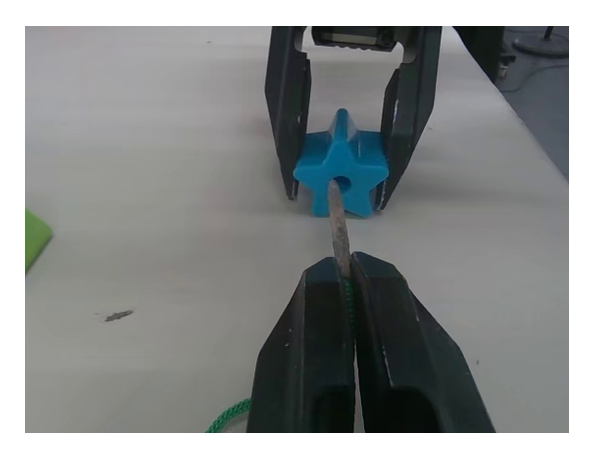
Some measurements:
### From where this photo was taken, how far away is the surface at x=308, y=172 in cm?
13.9 centimetres

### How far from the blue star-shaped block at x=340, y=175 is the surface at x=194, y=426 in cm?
9.0 centimetres

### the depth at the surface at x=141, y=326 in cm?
11.3 centimetres

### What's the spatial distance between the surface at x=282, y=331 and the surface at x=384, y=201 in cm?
8.8 centimetres

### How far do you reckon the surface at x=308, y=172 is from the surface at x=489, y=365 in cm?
8.4 centimetres

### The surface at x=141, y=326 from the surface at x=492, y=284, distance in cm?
10.9 centimetres

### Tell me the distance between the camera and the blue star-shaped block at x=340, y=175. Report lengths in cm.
13.8 centimetres

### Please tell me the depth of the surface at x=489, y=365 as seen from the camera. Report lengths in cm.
10.2 centimetres

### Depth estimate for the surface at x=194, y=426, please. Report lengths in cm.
9.2 centimetres

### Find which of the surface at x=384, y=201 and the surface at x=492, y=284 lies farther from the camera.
The surface at x=384, y=201

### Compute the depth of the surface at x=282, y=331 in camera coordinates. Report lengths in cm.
7.1 centimetres

